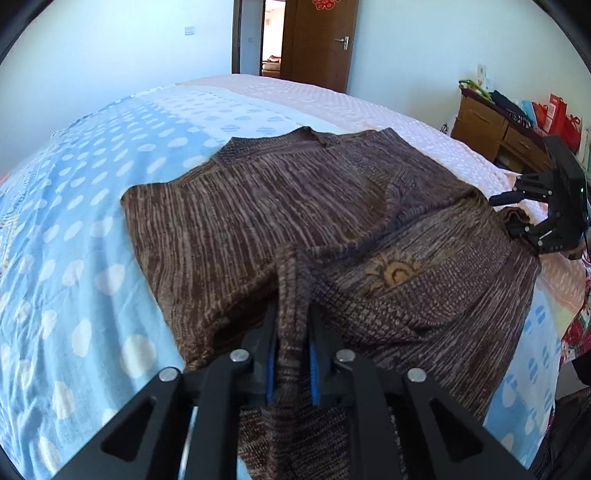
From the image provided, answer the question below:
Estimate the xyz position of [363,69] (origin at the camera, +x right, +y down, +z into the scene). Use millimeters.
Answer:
(663, -1689, 1773)

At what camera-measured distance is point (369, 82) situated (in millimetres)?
1811

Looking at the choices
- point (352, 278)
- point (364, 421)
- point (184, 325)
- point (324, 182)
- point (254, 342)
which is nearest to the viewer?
point (364, 421)

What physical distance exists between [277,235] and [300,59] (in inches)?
110.42

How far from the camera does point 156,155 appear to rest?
0.884 feet

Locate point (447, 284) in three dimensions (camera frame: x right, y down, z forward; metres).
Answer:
(0.119, 0.033, 0.151)

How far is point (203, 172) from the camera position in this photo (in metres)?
0.228

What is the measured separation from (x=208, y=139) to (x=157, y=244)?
21.6 centimetres

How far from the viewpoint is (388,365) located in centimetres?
10.9

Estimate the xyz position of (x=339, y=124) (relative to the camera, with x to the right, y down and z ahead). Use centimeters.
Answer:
(8.3, -22.1, 40.0)

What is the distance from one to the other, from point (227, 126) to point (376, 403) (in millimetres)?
395

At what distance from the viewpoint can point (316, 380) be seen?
6.3 cm

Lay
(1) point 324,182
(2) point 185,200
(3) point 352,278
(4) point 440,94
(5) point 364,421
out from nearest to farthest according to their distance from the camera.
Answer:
1. (5) point 364,421
2. (3) point 352,278
3. (2) point 185,200
4. (1) point 324,182
5. (4) point 440,94

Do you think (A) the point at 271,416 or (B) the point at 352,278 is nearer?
(A) the point at 271,416

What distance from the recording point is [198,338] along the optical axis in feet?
0.318

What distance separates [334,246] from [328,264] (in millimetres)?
13

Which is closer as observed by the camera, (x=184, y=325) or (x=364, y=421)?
(x=364, y=421)

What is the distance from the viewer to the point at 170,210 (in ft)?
0.564

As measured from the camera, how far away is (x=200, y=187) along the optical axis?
201 millimetres

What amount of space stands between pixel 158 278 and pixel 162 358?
0.169ft

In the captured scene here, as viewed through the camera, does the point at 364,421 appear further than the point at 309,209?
No

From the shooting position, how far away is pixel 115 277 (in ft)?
0.467

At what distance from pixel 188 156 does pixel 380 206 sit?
23.7 centimetres
